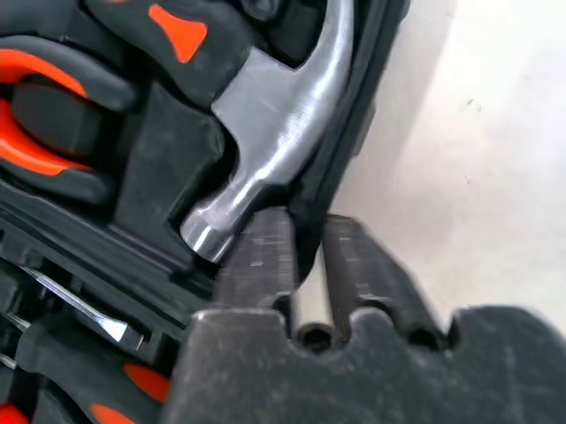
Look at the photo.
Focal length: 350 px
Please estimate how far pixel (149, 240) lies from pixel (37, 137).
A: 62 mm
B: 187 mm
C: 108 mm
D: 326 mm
A
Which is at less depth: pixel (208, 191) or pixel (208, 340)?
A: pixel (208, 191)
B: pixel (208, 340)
B
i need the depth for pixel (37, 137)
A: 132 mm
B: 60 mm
A
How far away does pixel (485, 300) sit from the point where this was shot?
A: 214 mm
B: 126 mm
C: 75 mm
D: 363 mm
B
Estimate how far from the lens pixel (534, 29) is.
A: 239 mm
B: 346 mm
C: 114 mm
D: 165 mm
C
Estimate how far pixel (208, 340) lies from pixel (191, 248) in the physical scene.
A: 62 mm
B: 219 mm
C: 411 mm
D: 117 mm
A
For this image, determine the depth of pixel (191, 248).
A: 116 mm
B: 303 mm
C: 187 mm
A
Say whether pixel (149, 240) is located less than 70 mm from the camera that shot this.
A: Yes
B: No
B
